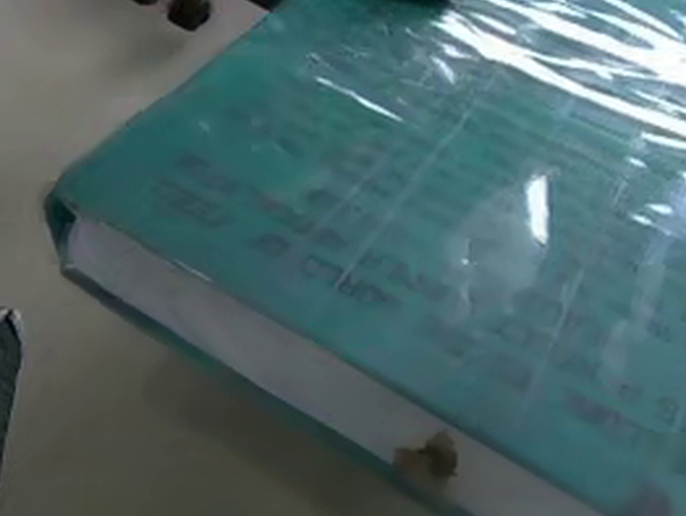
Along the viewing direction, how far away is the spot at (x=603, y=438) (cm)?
17.7 cm.
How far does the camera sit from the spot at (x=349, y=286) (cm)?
19.2 cm.
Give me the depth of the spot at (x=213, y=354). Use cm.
20.7 cm.
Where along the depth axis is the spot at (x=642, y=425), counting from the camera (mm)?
180 mm.
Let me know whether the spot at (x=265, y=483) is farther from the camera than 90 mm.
Yes.
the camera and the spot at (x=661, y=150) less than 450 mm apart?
Yes.
